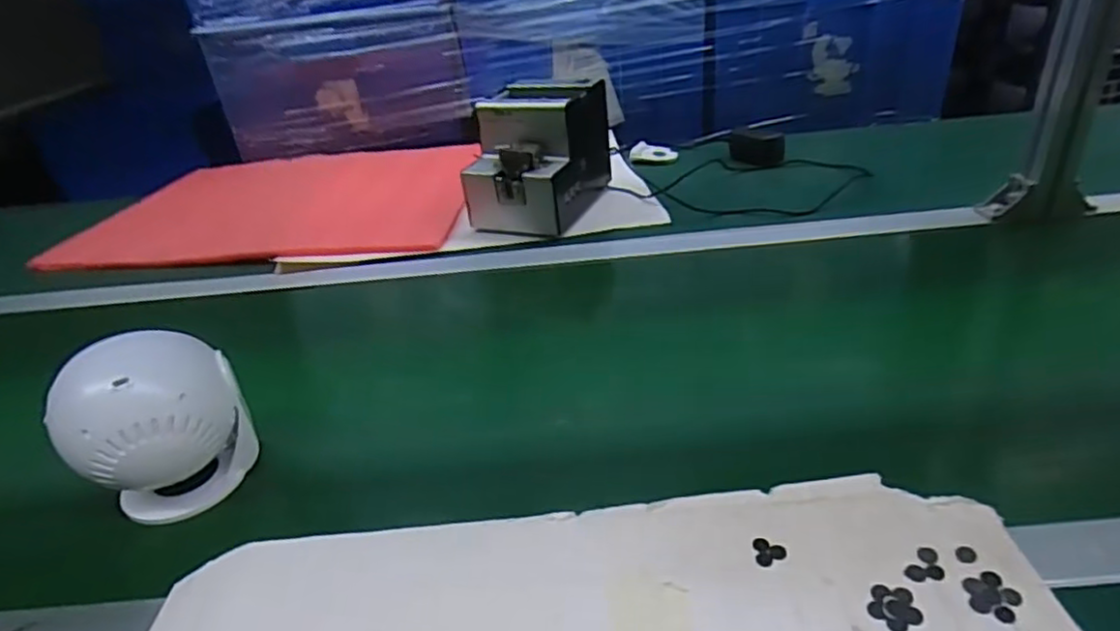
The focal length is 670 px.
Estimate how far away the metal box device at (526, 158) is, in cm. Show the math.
Edge pixels: (535, 81), (535, 236)
True span ≈ 19.8 cm
Apparent span = 236 − 81 = 155 px
Depth = focal length × true span ÷ apparent span = 670 × 19.8 ÷ 155 = 85.6 cm
